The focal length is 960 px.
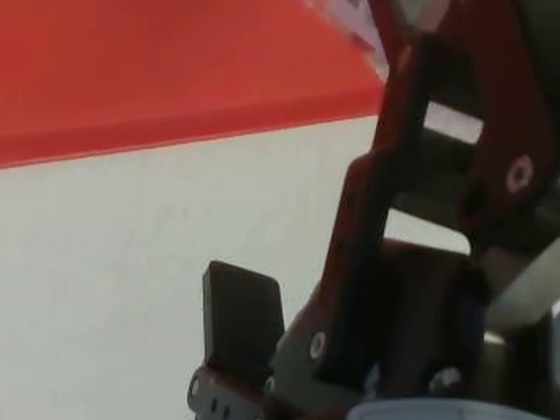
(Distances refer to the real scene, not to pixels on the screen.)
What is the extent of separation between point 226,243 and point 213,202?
0.126ft

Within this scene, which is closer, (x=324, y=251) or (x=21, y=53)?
(x=21, y=53)

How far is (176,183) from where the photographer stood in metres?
0.527

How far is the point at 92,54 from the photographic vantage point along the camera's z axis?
0.445 meters

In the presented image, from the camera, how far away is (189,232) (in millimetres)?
557

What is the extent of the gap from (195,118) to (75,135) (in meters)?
0.066

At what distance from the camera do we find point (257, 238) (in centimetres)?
59.2

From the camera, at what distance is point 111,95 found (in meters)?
0.465

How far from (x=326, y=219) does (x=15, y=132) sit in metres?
0.227

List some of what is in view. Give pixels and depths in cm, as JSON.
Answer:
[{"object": "tray", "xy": [7, 18], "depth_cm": 41.1}]

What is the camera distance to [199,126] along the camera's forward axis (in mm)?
498

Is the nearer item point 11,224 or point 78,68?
point 78,68

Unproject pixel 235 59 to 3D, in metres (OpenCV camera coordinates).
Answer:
(-0.022, -0.075, 0.490)

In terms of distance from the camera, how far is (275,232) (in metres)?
0.596

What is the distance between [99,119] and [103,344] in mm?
172

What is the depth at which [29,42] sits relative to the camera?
424mm

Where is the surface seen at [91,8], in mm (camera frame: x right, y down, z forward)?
(-84, -89, 429)

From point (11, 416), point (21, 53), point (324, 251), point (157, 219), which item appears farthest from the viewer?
point (324, 251)
